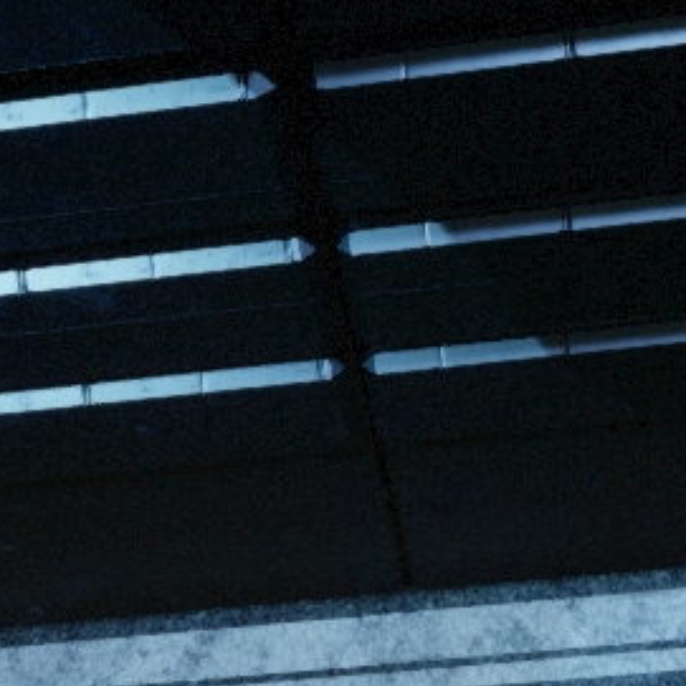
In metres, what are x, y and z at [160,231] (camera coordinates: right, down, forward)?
(-0.93, -0.58, 4.34)

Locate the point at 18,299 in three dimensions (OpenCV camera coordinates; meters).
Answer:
(-1.78, -0.24, 4.70)

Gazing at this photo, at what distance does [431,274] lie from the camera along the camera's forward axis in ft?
14.6

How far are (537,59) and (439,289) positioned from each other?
1390mm

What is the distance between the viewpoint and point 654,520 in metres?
6.34

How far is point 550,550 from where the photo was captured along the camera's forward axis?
667cm

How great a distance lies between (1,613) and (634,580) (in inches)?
221

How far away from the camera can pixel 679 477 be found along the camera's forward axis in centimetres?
596

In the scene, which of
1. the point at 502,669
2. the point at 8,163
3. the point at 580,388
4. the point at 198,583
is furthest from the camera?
the point at 198,583

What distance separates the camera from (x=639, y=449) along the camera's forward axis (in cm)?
575

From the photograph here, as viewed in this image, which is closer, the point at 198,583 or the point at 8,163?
the point at 8,163

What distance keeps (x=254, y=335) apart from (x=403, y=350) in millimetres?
914

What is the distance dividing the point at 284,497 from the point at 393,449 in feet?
3.28

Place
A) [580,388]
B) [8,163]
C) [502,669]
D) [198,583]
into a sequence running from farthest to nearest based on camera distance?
[198,583] > [502,669] > [580,388] > [8,163]

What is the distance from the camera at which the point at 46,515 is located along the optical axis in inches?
255

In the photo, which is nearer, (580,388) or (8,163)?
(8,163)

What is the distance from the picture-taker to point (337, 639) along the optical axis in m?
7.03

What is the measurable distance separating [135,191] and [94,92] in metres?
0.50

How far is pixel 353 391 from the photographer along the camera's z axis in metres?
5.30

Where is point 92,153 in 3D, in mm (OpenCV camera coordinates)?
(-1189, -916, 4039)

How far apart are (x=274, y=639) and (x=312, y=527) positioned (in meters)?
1.33

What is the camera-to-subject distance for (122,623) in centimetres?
756

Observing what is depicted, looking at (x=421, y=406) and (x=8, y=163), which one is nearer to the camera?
(x=8, y=163)
